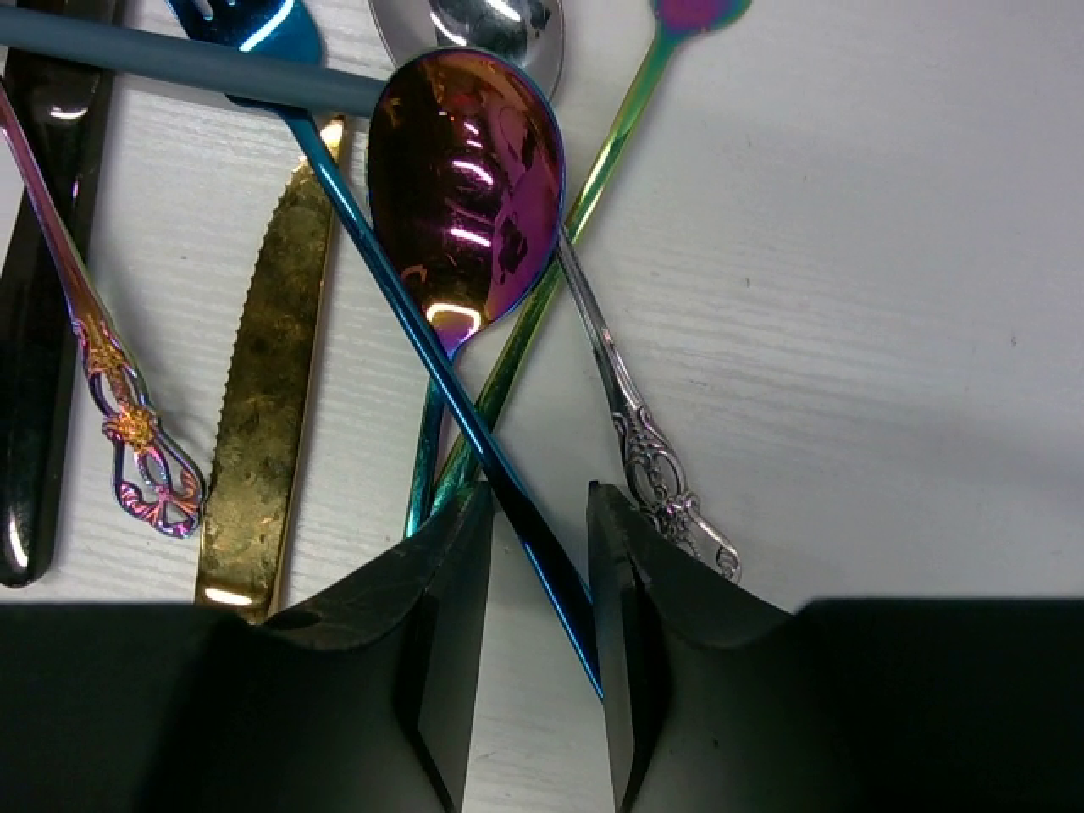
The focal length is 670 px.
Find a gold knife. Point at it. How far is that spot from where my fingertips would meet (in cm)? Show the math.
Where the fingertips would meet: at (536, 497), depth ~ 14.9 cm
Gold knife: at (246, 515), depth ~ 14.9 cm
Forward = object depth - fingertip depth = 14.9 - 14.9 = 0.0 cm
Right of the fingertips ~ -6.5 cm
Down from the fingertips ~ 0.4 cm
Total distance = sqrt(forward**2 + right**2 + down**2) = sqrt(0.0**2 + (-6.5)**2 + 0.4**2) = 6.5 cm
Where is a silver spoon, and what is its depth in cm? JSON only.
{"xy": [520, 33], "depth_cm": 12.6}
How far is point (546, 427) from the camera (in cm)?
14.6
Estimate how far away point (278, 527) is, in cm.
14.9
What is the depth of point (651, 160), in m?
0.136
